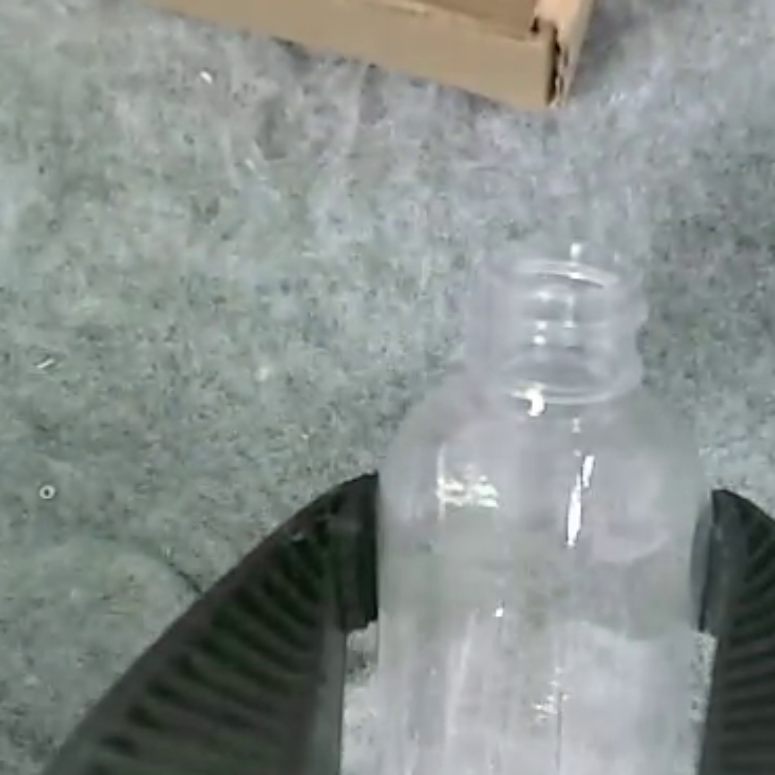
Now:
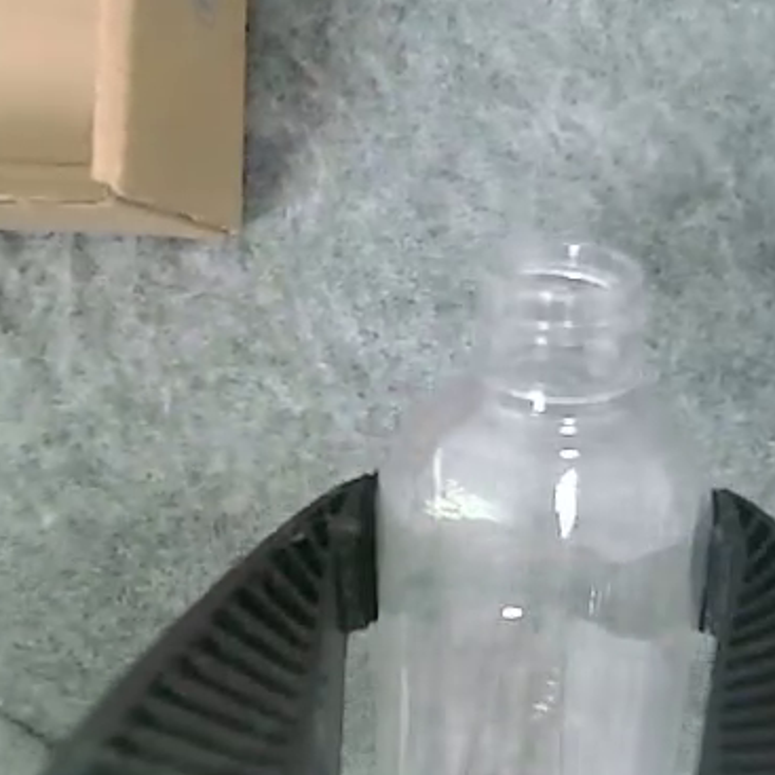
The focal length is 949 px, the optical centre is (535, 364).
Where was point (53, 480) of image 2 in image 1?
[280, 330]
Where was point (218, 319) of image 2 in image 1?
[502, 199]
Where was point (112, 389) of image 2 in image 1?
[367, 247]
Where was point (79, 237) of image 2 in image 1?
[373, 71]
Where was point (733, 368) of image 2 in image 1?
out of view
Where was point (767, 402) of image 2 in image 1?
out of view
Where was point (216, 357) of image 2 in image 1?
[488, 240]
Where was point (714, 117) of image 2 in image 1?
out of view
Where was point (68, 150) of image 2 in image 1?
out of view
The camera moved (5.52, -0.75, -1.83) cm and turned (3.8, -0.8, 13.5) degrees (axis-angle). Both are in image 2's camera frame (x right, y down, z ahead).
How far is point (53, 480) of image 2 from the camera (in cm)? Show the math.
Match in image 1: (280, 330)
Lens distortion: small
Without the rotation = (280, 330) rotated by (-3.8, 0.8, -13.5) degrees = (300, 451)
Parallax in x = 300 - 53 = 247 px
Pixels from centre = 300 - 535 = -235 px
Depth = (focal length * move right - pixels from centre * move ahead) / parallax = (949 * 5.52 - (-235) * (-1.83)) / 247 = (5238.48 - 430.05) / 247 = 4808.43 / 247 = 19.5 cm
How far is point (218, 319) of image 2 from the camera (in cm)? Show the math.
Match in image 1: (502, 199)
Lens distortion: small
Without the rotation = (502, 199) rotated by (-3.8, 0.8, -13.5) degrees = (485, 273)
Parallax in x = 485 - 218 = 267 px
Pixels from centre = 485 - 535 = -50 px
Depth = (focal length * move right - pixels from centre * move ahead) / parallax = (949 * 5.52 - (-50) * (-1.83)) / 267 = (5238.48 - 91.5) / 267 = 5146.98 / 267 = 19.3 cm
